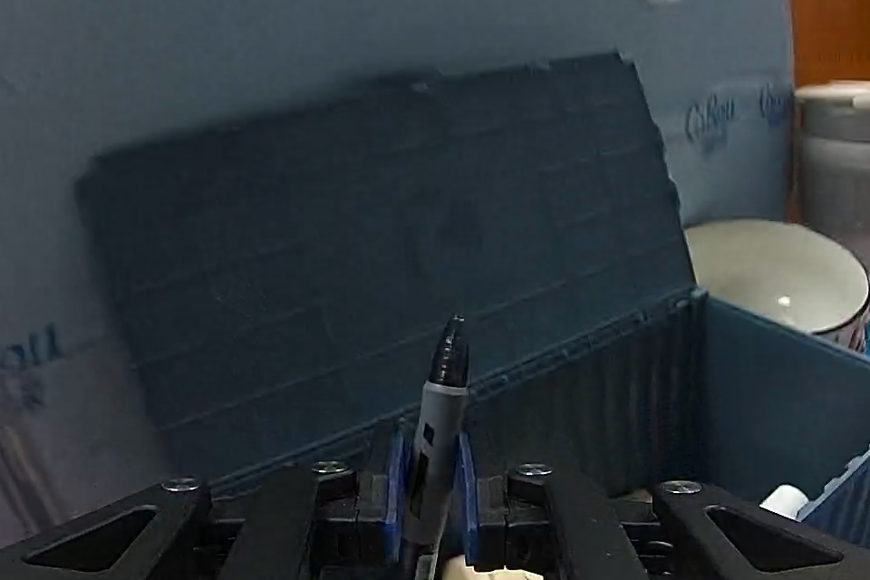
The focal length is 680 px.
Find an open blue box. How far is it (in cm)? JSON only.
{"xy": [753, 401], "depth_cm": 24.5}
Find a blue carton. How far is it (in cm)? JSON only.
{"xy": [255, 12], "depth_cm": 18.8}
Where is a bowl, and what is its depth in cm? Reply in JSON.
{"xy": [780, 284], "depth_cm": 31.2}
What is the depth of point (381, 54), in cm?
21.6
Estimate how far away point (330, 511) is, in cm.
9.5
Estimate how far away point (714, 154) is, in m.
0.347
